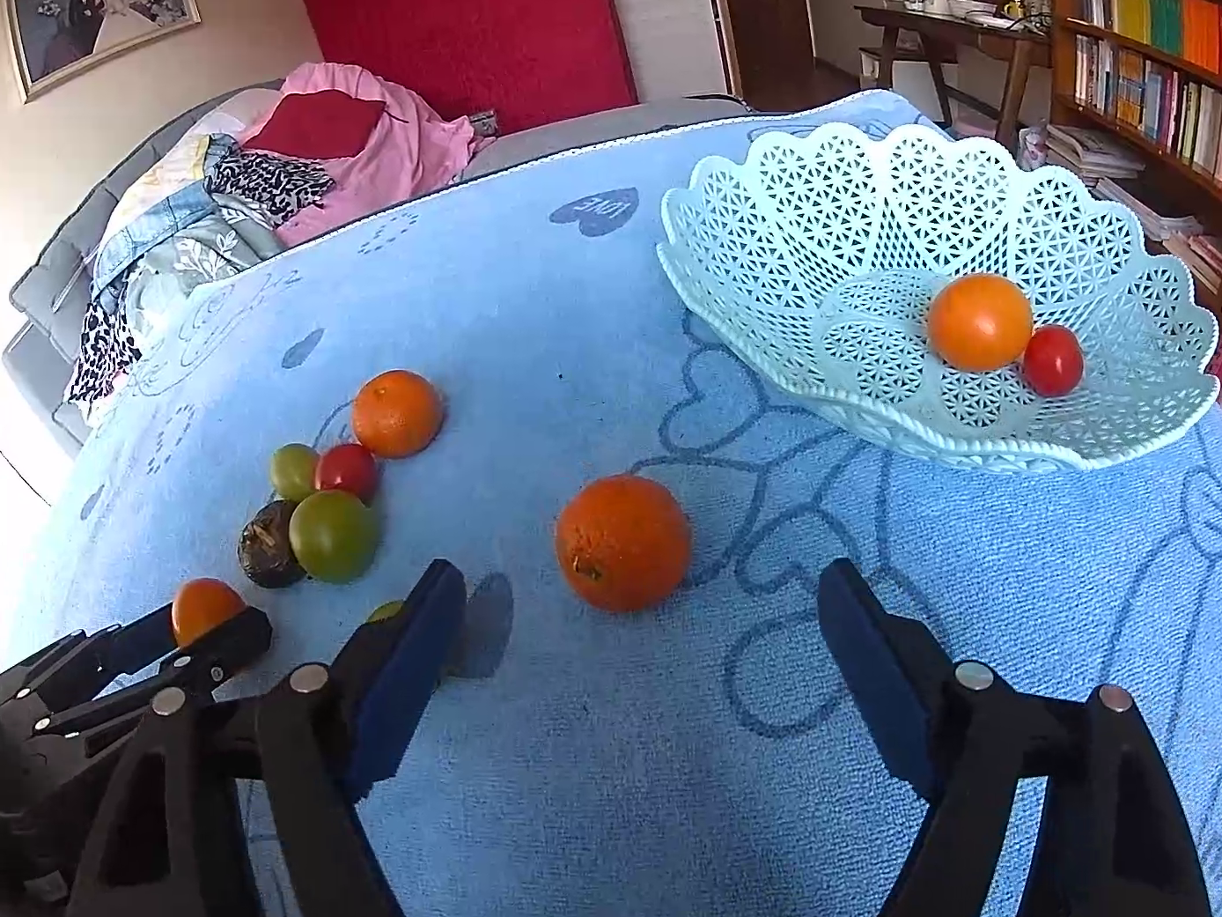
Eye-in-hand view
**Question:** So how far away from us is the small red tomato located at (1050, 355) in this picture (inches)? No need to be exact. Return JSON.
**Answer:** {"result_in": 6}

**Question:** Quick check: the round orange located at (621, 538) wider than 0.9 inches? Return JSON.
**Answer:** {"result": true}

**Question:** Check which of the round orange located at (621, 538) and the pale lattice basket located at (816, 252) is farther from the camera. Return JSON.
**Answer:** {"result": "pale lattice basket"}

